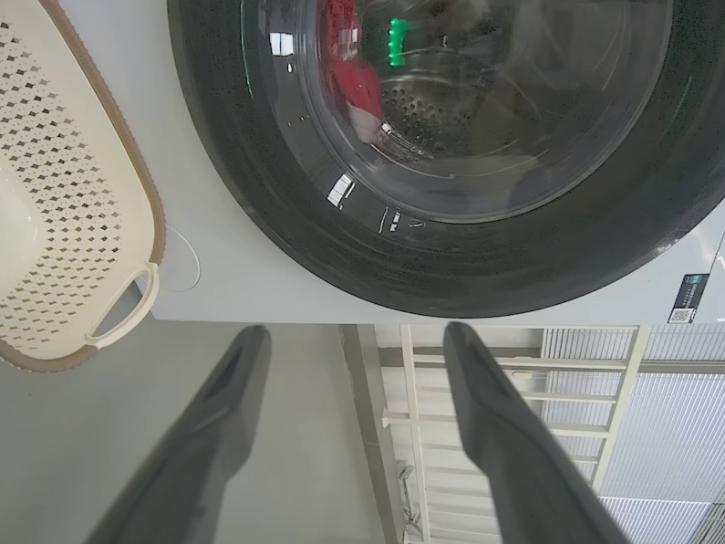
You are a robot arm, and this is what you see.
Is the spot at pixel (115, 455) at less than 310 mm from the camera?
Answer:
No.
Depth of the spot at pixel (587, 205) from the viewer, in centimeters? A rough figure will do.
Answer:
About 39 cm.
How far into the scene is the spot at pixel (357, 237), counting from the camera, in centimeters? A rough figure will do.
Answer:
About 44 cm.
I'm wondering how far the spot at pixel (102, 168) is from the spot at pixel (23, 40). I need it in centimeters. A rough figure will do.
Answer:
About 12 cm.
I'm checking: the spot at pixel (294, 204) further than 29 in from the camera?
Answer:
No.
